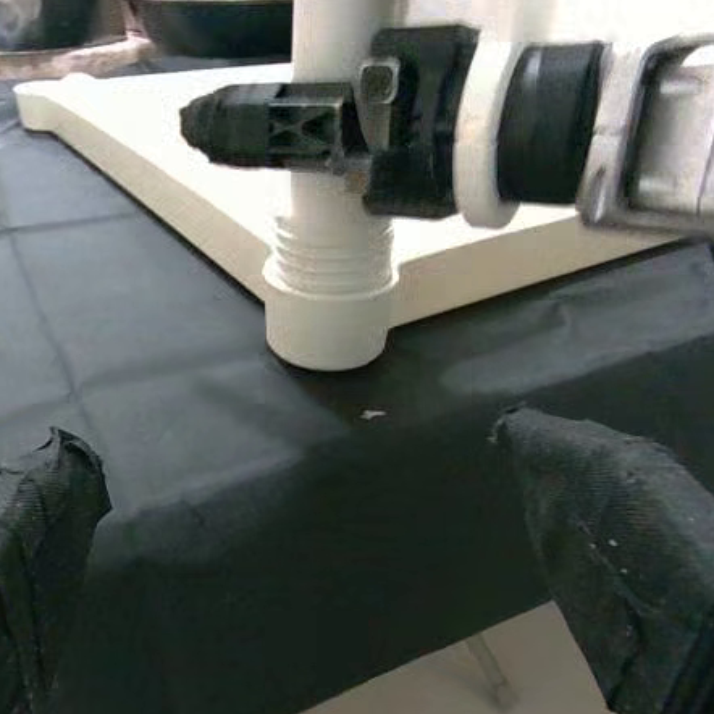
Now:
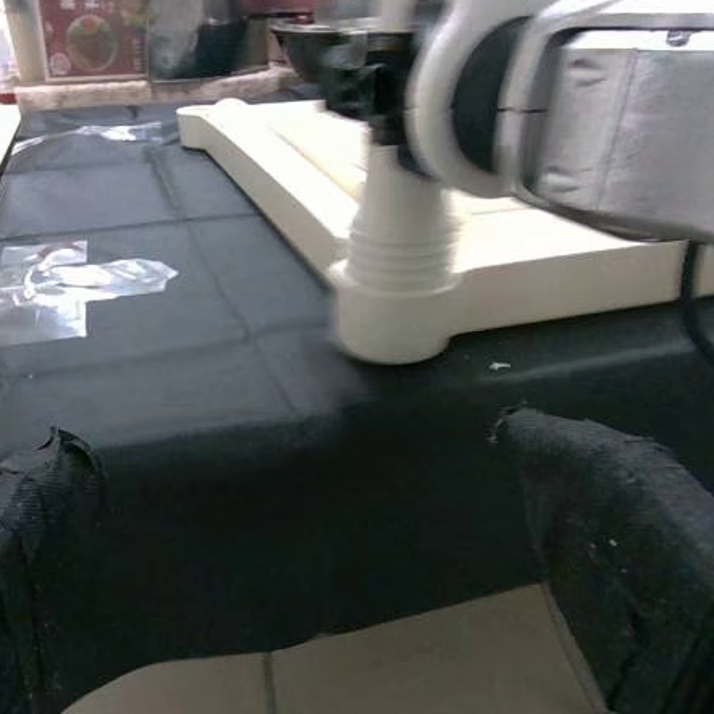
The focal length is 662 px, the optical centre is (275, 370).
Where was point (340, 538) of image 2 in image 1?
[199, 654]
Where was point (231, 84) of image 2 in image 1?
[85, 57]
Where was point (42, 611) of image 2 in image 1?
on the gripper
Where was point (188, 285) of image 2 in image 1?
[3, 322]
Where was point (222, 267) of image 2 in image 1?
[49, 294]
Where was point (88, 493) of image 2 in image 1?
on the gripper
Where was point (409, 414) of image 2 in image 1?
[273, 495]
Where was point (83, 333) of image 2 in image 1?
out of view
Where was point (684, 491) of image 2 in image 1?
on the gripper
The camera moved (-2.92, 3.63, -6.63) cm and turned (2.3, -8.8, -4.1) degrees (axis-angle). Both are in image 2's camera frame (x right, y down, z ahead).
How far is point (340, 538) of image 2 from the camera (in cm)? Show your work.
Same point in image 1: (199, 654)
Lens distortion: small
Without the rotation = (199, 654) rotated by (-2.3, 8.8, 4.1) degrees = (279, 681)
Parallax in y = 681 - 538 = 143 px
Pixels from centre = 681 - 370 = 311 px
Depth = (focal length · move down - pixels from centre · move ahead) / parallax = (662 · 3.63 - 311 · (-6.63)) / 143 = (2403.06 - (-2061.93)) / 143 = 4464.99 / 143 = 31.2 cm
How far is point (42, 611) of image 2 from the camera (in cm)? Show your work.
Same point in image 1: it moves with the camera, so can't triangulate
Depth ≈ 8.2 cm
